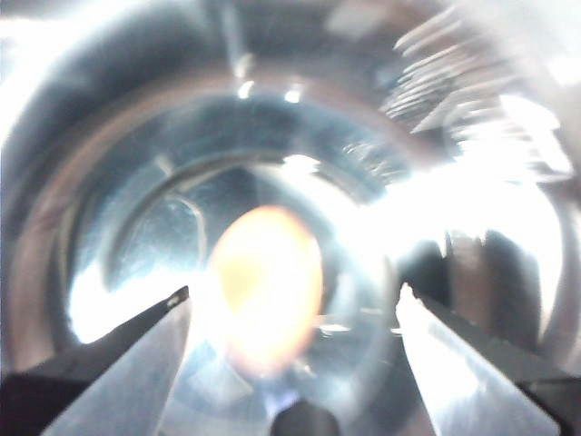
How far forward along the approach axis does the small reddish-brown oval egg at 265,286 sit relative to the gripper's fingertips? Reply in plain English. Measured along the approach axis, the fingertips are short of the small reddish-brown oval egg at 265,286 by 59 millimeters.
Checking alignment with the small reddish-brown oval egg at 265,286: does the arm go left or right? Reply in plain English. The small reddish-brown oval egg at 265,286 is positioned to the gripper's left.
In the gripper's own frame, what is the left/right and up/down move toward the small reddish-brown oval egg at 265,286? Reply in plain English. Aligning the claw with the small reddish-brown oval egg at 265,286 in the gripper's own frame takes 16 millimeters left and 32 millimeters down.
